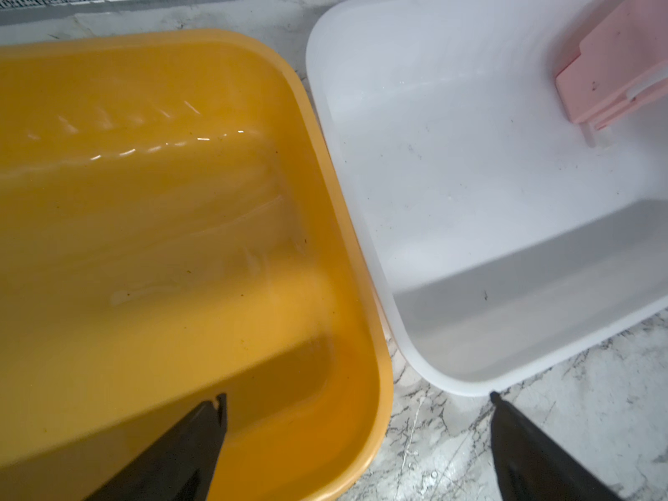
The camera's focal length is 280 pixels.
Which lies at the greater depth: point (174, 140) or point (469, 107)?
point (469, 107)
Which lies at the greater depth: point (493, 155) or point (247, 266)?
point (493, 155)
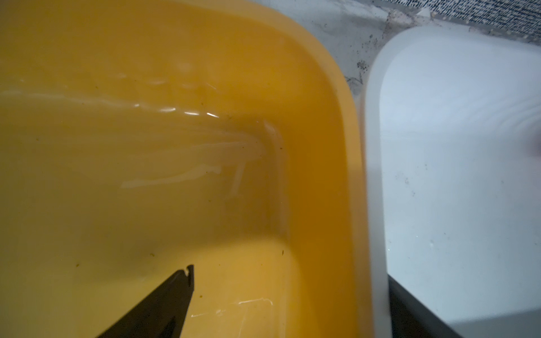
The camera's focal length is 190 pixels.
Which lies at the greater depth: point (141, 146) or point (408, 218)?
point (408, 218)
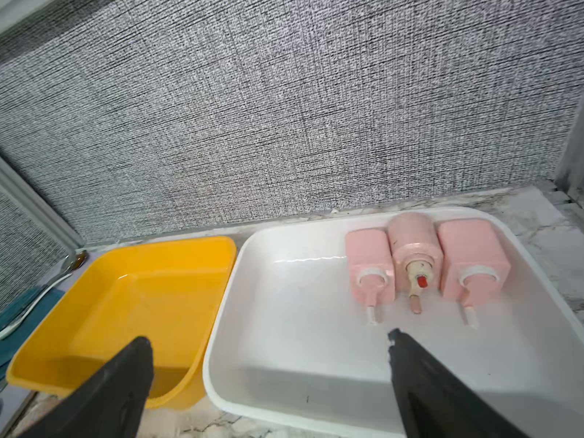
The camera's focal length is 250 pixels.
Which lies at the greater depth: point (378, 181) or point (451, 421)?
point (378, 181)
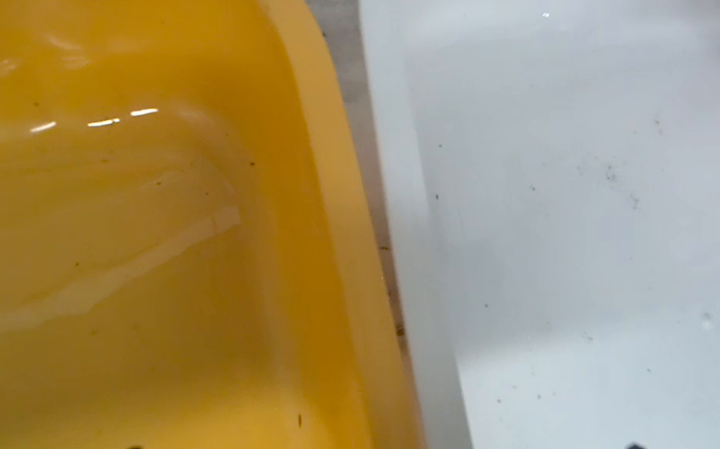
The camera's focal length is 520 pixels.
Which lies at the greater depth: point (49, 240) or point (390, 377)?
point (49, 240)
